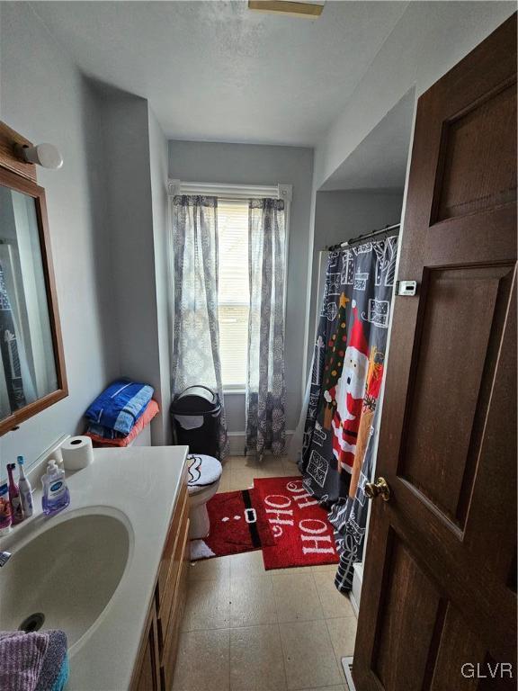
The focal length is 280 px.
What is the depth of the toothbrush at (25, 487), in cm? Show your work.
Edge pixels: (20, 455), (29, 517)
Physical size parallel to the image plane ~ 20.3 cm
Size in pixels = sqrt((29 - 20)**2 + (517 - 455)**2) = 63 px
Distance from the camera = focal length * physical size / size in pixels = 280 * 20.3 / 63 = 90.2 cm
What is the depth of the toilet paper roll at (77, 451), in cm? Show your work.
Edge pixels: (77, 435), (77, 471)
Physical size parallel to the image plane ~ 14.8 cm
Size in pixels = 471 - 435 = 36 px
Distance from the camera = focal length * physical size / size in pixels = 280 * 14.8 / 36 = 115.1 cm
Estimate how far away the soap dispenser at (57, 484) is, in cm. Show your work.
Edge pixels: (53, 459), (53, 516)
Physical size parallel to the image plane ~ 18.7 cm
Size in pixels = 516 - 459 = 57 px
Distance from the camera = focal length * physical size / size in pixels = 280 * 18.7 / 57 = 91.9 cm
